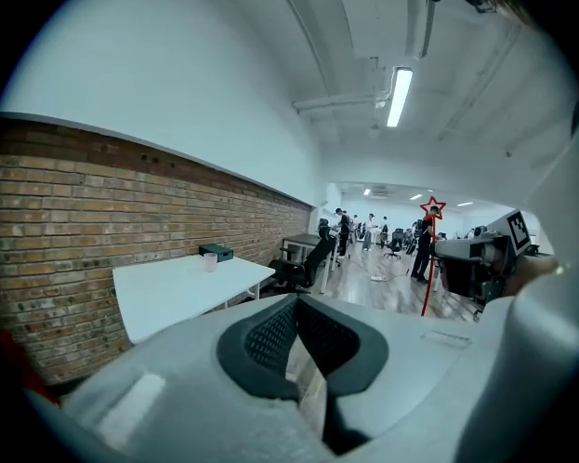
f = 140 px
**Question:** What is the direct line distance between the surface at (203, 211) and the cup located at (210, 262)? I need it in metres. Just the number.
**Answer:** 0.48

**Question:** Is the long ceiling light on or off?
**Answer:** on

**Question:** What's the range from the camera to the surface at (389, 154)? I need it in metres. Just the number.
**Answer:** 2.56

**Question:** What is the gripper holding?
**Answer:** The gripper does not appear to be holding anything.

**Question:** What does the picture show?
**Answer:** A wide-angle view of a bright room with a brick wall, a white table, office chairs and several people in the background, with a gripper in the foreground.

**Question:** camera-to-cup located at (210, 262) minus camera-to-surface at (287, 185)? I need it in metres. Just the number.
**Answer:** -1.16

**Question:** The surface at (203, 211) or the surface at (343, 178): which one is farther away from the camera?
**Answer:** surface at (343, 178)

